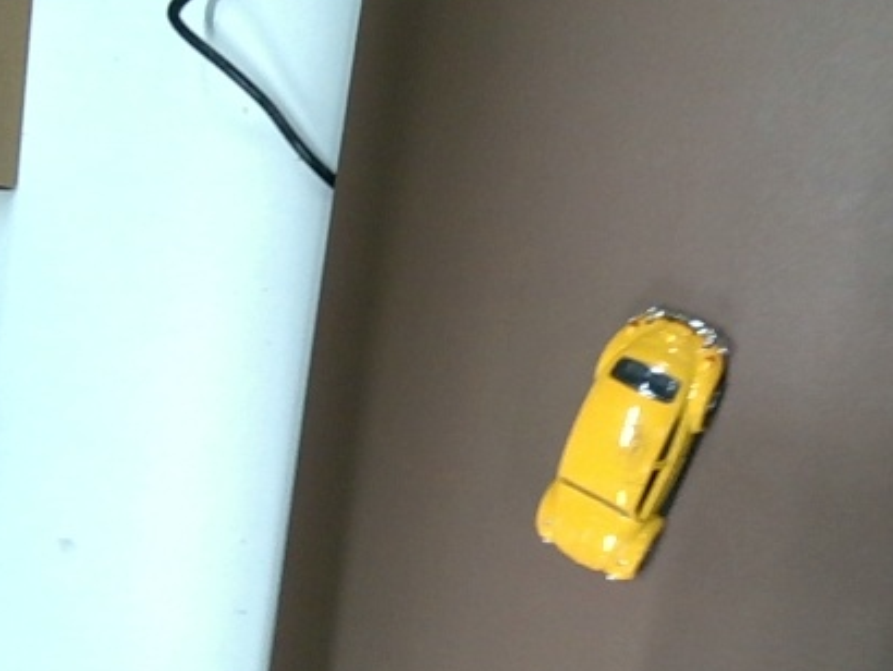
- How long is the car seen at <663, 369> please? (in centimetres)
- 10.7 cm.
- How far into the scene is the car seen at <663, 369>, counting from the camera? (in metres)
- 0.314 m.
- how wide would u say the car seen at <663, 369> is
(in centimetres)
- 4.5 cm.
